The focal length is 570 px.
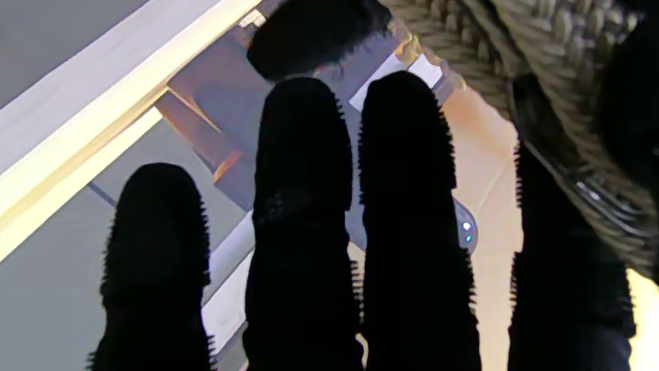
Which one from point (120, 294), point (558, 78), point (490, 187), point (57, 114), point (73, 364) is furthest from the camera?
point (490, 187)

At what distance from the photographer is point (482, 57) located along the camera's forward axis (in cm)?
10.0

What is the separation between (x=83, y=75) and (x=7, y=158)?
0.071 metres

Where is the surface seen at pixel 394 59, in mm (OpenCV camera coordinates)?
(57, -109, 479)

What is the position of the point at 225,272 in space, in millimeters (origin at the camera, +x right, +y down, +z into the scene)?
(-67, 57, 389)

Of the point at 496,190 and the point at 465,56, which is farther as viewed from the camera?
the point at 496,190

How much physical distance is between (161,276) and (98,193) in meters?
0.295

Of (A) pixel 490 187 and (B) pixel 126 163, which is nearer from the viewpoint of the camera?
(B) pixel 126 163

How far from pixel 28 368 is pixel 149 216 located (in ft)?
0.937

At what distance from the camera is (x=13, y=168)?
37.1cm

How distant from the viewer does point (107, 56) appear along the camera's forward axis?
1.336 feet

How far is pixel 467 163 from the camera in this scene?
478 millimetres

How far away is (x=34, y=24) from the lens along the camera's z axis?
40.0 cm

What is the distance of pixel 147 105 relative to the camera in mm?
405

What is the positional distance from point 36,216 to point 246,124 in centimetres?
14.3

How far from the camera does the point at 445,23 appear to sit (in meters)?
0.099

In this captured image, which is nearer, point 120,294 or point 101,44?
point 120,294

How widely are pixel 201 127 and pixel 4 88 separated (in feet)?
0.397

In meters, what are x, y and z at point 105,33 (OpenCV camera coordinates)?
(-0.153, -0.106, 0.412)

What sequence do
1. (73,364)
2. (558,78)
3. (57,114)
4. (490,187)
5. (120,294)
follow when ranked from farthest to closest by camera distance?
(490,187) → (57,114) → (73,364) → (120,294) → (558,78)

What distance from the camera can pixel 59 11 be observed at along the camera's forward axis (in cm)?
40.7

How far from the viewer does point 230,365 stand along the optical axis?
14.70 inches

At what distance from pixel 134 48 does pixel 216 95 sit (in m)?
0.064
